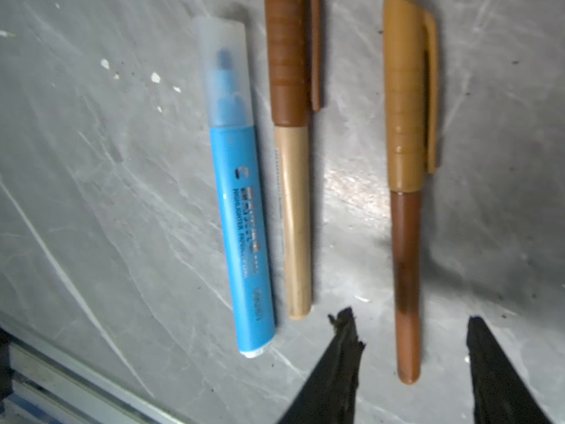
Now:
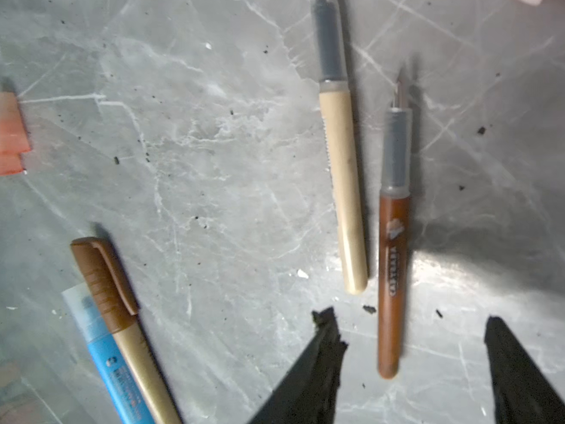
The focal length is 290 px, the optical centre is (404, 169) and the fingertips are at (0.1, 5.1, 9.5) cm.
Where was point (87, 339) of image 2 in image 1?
[215, 122]
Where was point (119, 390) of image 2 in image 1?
[239, 222]
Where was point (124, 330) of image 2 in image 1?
[294, 128]
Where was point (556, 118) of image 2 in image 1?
out of view
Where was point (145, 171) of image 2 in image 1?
out of view
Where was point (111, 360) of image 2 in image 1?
[239, 172]
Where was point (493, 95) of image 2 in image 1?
out of view
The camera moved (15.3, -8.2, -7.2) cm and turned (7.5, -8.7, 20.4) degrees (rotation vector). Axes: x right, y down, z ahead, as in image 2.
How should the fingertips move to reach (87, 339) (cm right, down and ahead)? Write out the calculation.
Same point in image 1: (215, 122)
Lens distortion: small
Corrected for the turn = (215, 122) rotated by (-7.5, 8.7, -20.4) degrees = (274, 218)
Parallax in x = 274 - 87 = 187 px
Pixels from centre = 274 - 404 = -130 px
Depth = (focal length * move right - pixels from centre * move ahead) / parallax = (290 * 15.3 - (-130) * (-7.2)) / 187 = (4437 - 936) / 187 = 3501 / 187 = 18.7 cm
Right of the camera ~ -20.5 cm
Down from the camera ~ 10.2 cm
Offset = (right, down, depth) - fingertips = (-20.5, 10.2, 18.7) - (0.1, 5.1, 9.5) = (-20.6, 5.1, 9.2) cm
Would the fingertips close on that exact spot? no
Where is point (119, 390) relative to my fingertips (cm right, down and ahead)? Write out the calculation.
Same point in image 1: (239, 222)
Lens distortion: small
Corrected for the turn = (239, 222) rotated by (-7.5, 8.7, -20.4) degrees = (320, 303)
Parallax in x = 320 - 119 = 201 px
Pixels from centre = 320 - 404 = -84 px
Depth = (focal length * move right - pixels from centre * move ahead) / parallax = (290 * 15.3 - (-84) * (-7.2)) / 201 = (4437 - 604.8) / 201 = 3832.2 / 201 = 19.1 cm
Right of the camera ~ -18.8 cm
Down from the camera ~ 13.6 cm
Offset = (right, down, depth) - fingertips = (-18.8, 13.6, 19.1) - (0.1, 5.1, 9.5) = (-18.9, 8.5, 9.6) cm
Would the fingertips close on that exact spot? no
